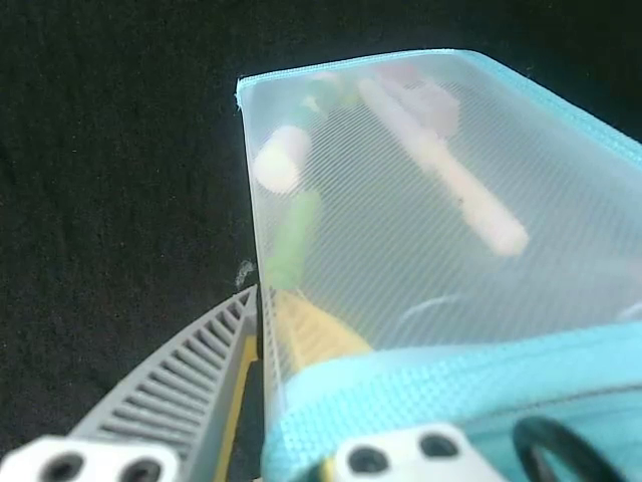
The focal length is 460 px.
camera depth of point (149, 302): 0.261m
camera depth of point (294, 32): 0.243m
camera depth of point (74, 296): 0.261m
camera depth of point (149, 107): 0.247m
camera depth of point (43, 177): 0.251m
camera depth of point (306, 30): 0.243m
